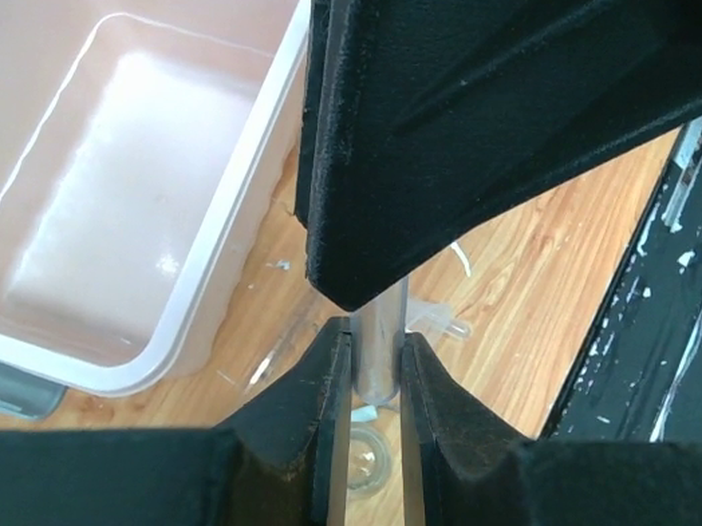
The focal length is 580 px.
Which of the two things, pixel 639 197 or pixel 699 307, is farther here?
pixel 639 197

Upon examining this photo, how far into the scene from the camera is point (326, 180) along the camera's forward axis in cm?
9.2

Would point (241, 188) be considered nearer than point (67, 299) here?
Yes

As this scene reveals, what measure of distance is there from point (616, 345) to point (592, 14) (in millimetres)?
395

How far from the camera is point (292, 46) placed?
1.085ft

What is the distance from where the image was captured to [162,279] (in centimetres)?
44.1

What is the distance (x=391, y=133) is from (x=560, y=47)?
2.8cm

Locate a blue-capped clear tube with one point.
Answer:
[381, 368]

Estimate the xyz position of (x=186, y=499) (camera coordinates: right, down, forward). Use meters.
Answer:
(-0.009, 0.014, 0.033)

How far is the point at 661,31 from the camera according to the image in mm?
84

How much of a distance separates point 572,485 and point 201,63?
0.506 m

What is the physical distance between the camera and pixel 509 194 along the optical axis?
0.096 m

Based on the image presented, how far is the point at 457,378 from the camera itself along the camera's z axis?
0.416 meters

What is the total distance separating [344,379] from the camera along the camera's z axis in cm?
10.9

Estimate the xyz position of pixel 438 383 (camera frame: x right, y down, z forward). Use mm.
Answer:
(16, 21, 103)

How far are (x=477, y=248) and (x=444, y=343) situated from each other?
0.261 ft

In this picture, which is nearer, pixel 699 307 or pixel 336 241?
pixel 336 241

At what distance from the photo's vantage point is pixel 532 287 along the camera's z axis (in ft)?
1.428
